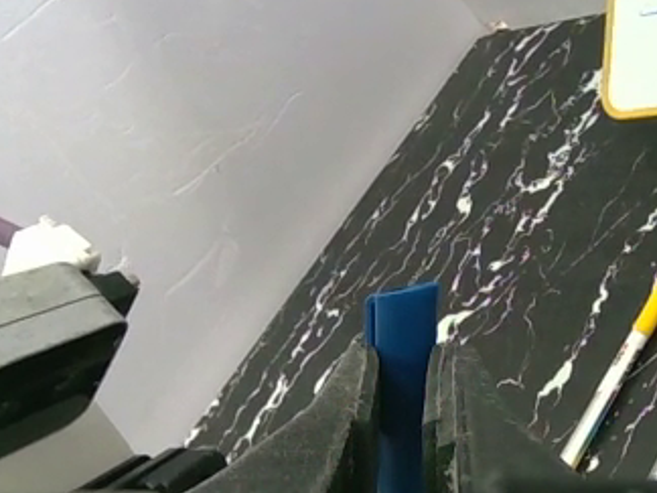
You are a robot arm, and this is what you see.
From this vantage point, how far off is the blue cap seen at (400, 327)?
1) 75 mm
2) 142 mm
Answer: 2)
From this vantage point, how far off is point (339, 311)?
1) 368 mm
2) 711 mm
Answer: 2)
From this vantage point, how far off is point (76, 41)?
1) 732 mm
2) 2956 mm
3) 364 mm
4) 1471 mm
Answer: 1)
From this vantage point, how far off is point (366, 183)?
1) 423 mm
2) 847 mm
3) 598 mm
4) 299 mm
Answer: 2)
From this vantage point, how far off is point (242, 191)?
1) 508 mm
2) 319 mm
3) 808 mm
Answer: 3)
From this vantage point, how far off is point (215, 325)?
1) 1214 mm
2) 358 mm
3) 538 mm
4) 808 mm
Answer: 4)
